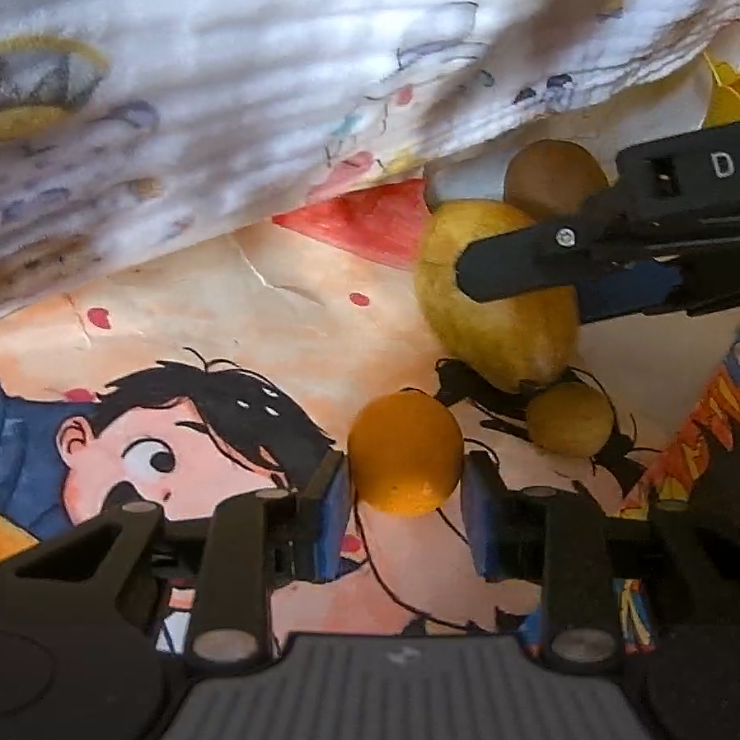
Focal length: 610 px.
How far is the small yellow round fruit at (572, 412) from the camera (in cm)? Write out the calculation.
Actual size ≈ 2.6 cm
Edges: (555, 454), (584, 383)
Size in pixels = √((584 − 555)² + (454 − 383)²) = 77 px
Distance from the camera = focal length × actual size / size in pixels = 610 × 2.6 / 77 = 20.6 cm
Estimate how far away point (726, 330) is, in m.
0.295
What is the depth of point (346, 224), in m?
0.234
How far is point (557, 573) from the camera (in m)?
0.075
